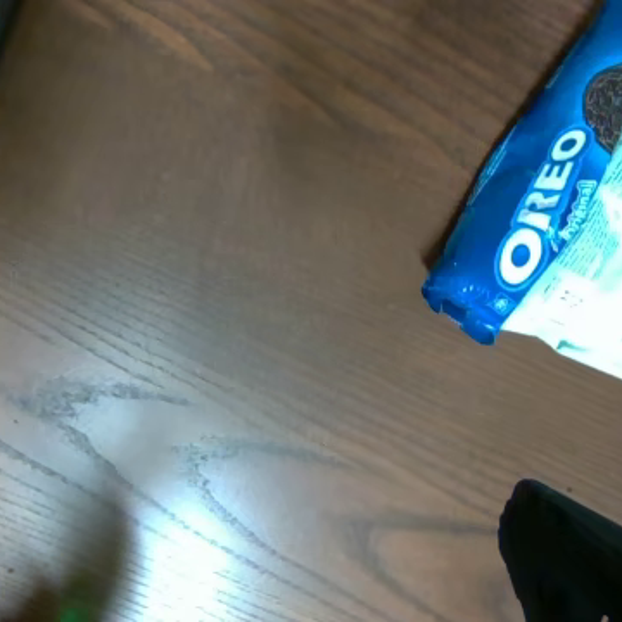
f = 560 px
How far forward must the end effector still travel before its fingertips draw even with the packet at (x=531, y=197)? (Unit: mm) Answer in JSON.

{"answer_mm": 216}

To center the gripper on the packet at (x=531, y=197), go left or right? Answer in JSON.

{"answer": "right"}

